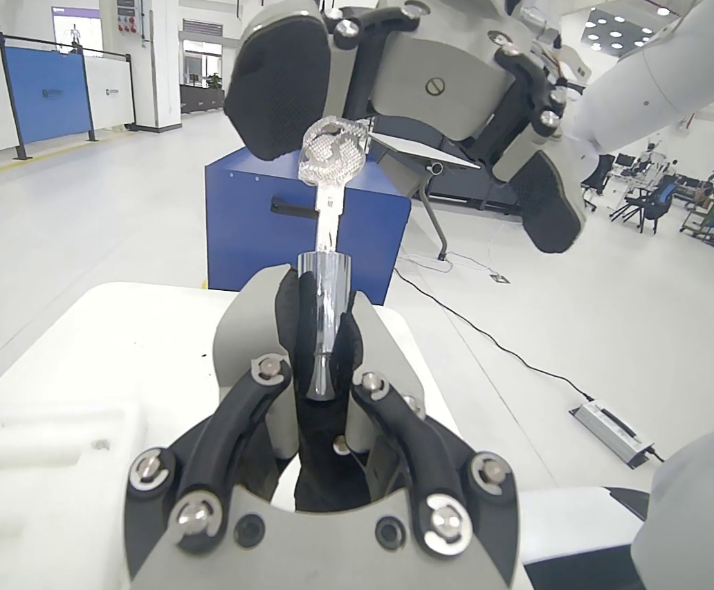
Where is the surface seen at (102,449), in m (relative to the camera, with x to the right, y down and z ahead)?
(-0.246, 0.151, 0.288)

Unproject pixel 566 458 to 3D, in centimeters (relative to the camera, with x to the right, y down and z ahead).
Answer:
(76.9, 59.7, 124.7)

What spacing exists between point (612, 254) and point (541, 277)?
5.756 ft

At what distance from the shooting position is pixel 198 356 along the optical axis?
1.522ft

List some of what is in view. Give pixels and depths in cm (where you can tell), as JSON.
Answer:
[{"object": "silver key", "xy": [331, 152], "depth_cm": 13.3}, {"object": "white foam tray", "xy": [23, 455], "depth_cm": 26.4}, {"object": "blue cabinet", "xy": [308, 233]}]

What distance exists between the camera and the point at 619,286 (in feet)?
9.866

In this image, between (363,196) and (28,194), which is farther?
(28,194)

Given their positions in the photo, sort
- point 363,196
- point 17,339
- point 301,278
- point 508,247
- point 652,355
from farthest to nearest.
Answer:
point 508,247
point 652,355
point 17,339
point 363,196
point 301,278

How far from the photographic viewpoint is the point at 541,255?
3.338 meters

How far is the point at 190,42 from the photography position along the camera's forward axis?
5.800m

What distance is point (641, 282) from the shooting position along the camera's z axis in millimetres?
3208

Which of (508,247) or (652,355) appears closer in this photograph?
(652,355)

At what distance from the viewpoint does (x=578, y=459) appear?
1256 mm

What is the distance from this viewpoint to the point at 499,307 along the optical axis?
2.195m

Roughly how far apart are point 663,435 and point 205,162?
470.2 cm

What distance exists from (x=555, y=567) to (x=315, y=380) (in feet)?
2.453

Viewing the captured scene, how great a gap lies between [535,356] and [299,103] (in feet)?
6.414

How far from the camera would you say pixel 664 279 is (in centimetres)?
347.6
